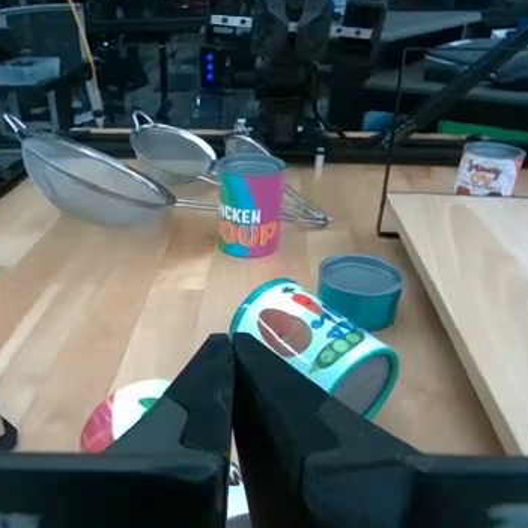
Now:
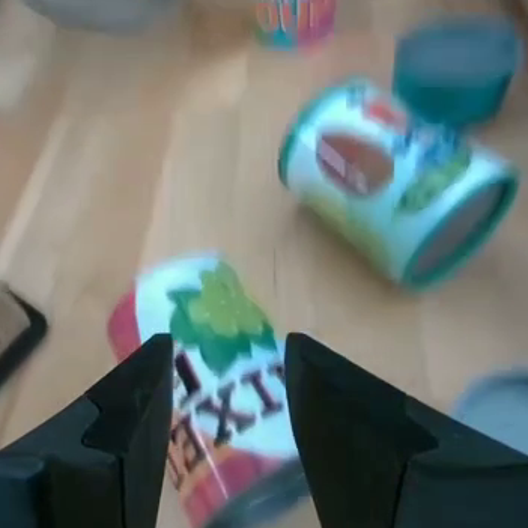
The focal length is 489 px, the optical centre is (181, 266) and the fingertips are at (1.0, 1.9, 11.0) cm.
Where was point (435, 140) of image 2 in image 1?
[341, 321]
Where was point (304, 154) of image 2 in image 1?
[249, 321]
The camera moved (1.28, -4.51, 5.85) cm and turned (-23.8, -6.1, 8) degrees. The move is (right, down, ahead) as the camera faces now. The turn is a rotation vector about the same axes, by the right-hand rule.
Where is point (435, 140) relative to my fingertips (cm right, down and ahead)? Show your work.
Same point in image 1: (341, 321)
Lens distortion: small
With the camera's turn undone = (341, 321) rotated by (23.8, 6.1, -8) degrees = (403, 81)
Shift in y = 81 - 140 = -59 px
Pixels from centre = 81 - 266 = -185 px
Depth = (focal length · move down - pixels from centre · move ahead) / shift = (489 · (-4.51) - (-185) · 5.85) / (-59) = (-2205.39 - (-1082.25)) / (-59) = -1123.14 / (-59) = 19.0 cm
Right of the camera = (x - centre x) · depth / focal length = (435 - 181) · 19.0 / 489 = 9.9 cm
Down from the camera = (y - centre y) · depth / focal length = (140 - 266) · 19.0 / 489 = -4.9 cm
Offset = (right, down, depth) - fingertips = (9.9, -4.9, 19.0) - (1.0, 1.9, 11.0) = (8.9, -6.8, 8.0) cm
If I closed now, would that point be between the fingertips? no
